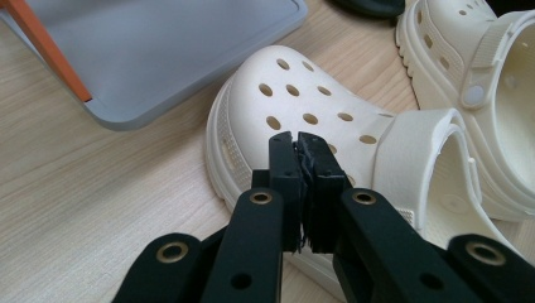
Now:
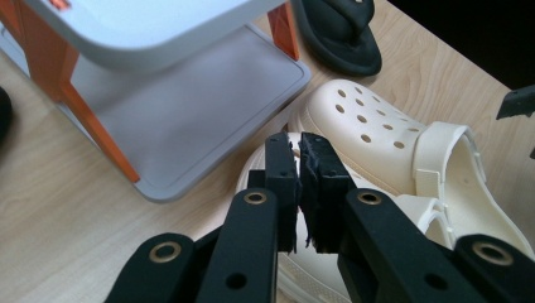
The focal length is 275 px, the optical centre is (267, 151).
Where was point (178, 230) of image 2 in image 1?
[136, 161]
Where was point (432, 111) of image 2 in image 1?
hidden
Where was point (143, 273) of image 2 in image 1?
on the gripper
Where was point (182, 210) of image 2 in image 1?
[143, 139]
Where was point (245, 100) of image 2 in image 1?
[227, 29]
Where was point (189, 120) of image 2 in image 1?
[160, 43]
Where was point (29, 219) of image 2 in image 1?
out of view
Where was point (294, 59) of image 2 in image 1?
out of view
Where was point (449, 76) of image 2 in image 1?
hidden
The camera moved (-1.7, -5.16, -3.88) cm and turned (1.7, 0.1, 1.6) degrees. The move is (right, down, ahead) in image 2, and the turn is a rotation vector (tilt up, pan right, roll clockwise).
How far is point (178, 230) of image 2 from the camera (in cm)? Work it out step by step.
Same point in image 1: (136, 161)
Lens distortion: small
Without the rotation = (136, 161) rotated by (-1.7, -0.1, -1.6) degrees = (136, 173)
Parallax in y = 173 - 230 = -57 px
Pixels from centre = 173 - 151 = 22 px
Depth = (focal length * move down - pixels from centre * move ahead) / parallax = (275 * (-5.16) - 22 * (-3.88)) / (-57) = (-1419 - (-85.36)) / (-57) = -1333.64 / (-57) = 23.4 cm
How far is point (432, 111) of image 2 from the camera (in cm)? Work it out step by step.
Same point in image 1: hidden, so can't triangulate
Depth: about 38.3 cm
